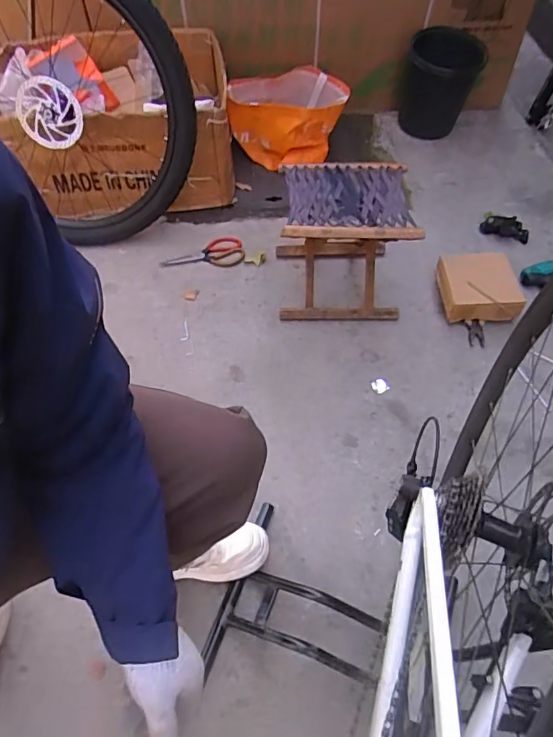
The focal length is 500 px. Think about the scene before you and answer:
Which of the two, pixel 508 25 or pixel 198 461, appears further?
pixel 508 25

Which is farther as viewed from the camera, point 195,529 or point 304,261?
point 304,261

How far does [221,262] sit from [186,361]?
0.33 metres

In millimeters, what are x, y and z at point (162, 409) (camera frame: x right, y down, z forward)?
(-128, 46, 562)

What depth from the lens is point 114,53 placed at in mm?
1537

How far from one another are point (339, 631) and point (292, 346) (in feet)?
2.06

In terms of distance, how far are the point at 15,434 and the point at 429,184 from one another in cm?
146.5

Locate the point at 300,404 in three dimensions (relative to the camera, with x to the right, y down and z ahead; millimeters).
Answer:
(56, 81, 1137)

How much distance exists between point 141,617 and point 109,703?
517 mm

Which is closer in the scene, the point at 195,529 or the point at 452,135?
the point at 195,529

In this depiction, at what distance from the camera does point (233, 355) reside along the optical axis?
1.23 meters

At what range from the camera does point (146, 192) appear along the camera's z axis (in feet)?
4.76

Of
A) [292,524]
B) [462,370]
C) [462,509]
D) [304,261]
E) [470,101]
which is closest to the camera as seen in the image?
[462,509]

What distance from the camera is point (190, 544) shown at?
0.58m

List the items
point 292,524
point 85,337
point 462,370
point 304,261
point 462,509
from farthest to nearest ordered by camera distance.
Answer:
point 304,261 > point 462,370 > point 292,524 > point 462,509 > point 85,337

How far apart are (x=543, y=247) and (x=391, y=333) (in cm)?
47.3

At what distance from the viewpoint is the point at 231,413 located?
0.60m

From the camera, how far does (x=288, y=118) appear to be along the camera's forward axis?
145.9cm

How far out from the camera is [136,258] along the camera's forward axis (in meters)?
1.39

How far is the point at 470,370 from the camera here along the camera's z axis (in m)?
1.17

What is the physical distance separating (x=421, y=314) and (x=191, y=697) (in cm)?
99.0

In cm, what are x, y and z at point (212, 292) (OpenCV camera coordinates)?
(-17.2, -20.4, 134.2)

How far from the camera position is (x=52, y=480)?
1.309 ft
